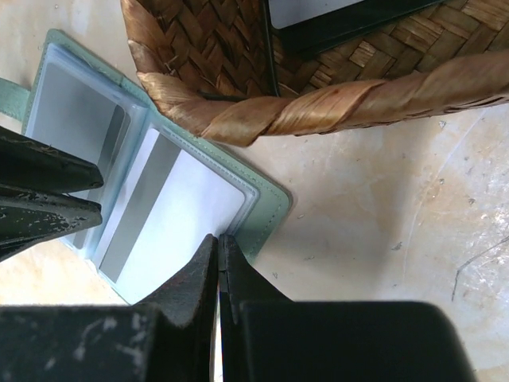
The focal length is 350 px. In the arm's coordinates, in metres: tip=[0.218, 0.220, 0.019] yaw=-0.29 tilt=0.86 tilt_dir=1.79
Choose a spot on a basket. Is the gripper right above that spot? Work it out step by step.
Basket: at (411, 83)
Going straight down, the gripper lands at: (230, 236)
Error right in the image ≈ 0.071 m
Error up in the image ≈ 0.050 m
Image right, in the arm's axes = (cos(yaw), sin(yaw)) = (cos(-0.29), sin(-0.29)) = (0.958, -0.286)
Image up, in the arm's axes = (-sin(yaw), cos(yaw)) = (0.286, 0.958)
Move = error right · image right + error up · image up = 0.071 · (0.958, -0.286) + 0.050 · (0.286, 0.958) = (0.082, 0.028) m
Goal = tip + move = (0.218, 0.220) + (0.082, 0.028) = (0.300, 0.248) m
Distance to move = √(0.082² + 0.028²) = 0.087 m
Lined up (within 0.02 m)? 0.087 ≥ 0.02, so no
